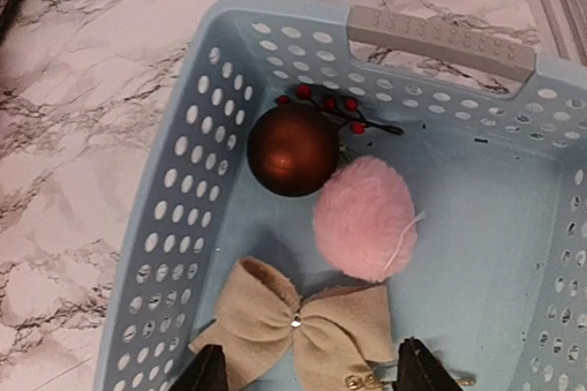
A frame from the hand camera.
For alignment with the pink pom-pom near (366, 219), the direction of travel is right.
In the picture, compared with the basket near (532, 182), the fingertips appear lower.
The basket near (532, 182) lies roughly 179 mm from the fingertips.
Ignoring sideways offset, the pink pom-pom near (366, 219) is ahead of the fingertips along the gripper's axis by 88 mm.
